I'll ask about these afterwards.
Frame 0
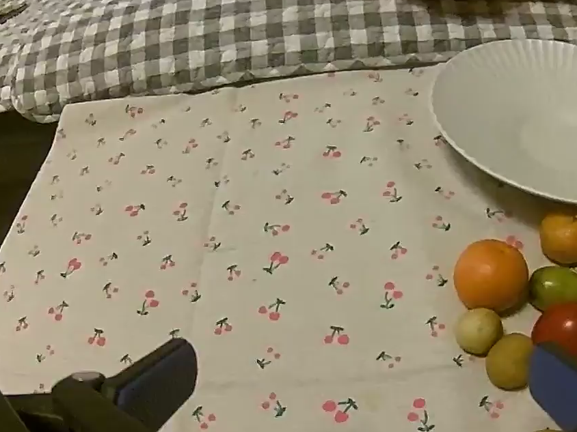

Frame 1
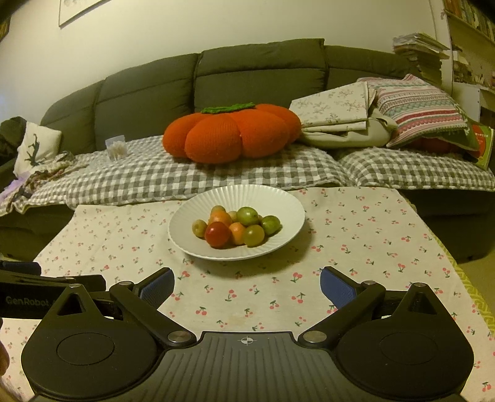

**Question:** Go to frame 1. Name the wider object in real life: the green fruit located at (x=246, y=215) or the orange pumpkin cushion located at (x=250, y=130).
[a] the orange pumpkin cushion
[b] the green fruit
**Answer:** a

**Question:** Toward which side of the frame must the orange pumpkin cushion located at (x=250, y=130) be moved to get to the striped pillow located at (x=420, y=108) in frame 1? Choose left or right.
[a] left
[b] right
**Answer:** b

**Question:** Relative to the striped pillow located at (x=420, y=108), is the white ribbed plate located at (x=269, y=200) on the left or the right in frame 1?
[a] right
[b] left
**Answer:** b

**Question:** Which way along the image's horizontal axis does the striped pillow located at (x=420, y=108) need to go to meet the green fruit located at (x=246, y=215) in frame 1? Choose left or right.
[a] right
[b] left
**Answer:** b

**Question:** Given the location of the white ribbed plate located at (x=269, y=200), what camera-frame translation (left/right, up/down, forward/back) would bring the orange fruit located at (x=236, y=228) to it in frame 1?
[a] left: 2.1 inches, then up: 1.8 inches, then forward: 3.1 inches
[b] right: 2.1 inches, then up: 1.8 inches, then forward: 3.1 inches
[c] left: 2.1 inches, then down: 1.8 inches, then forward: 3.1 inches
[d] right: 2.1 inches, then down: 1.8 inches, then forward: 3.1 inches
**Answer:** b

